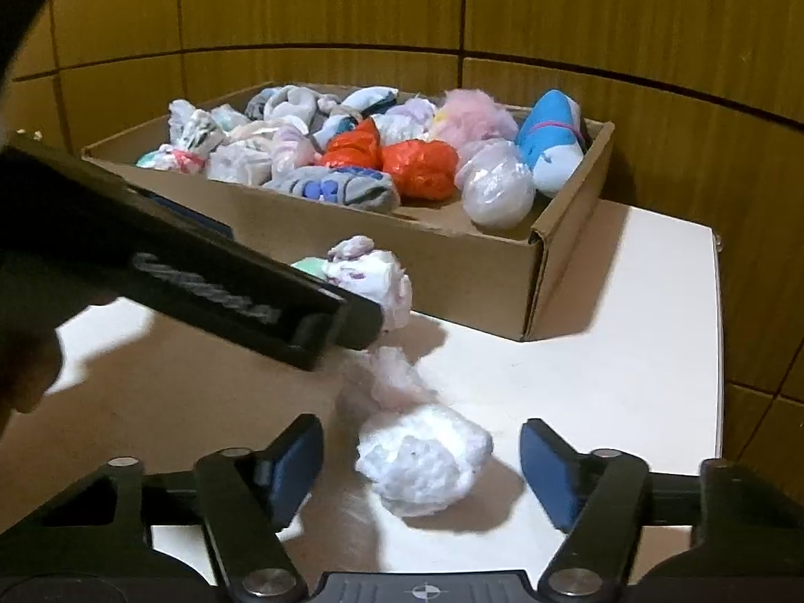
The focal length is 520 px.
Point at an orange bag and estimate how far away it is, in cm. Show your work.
Position in the image: (420, 166)
Edge pixels: (417, 198), (420, 139)
Apparent span = sqrt((420 - 417)^2 + (198 - 139)^2) = 59 px
Physical span: about 3.5 cm
Depth = focal length * physical span / apparent span = 520 * 3.5 / 59 = 30.8 cm
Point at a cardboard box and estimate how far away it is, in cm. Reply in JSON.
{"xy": [490, 282], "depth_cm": 20.1}
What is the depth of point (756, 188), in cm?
32.0
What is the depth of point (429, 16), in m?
0.35
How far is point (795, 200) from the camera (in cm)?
30.9
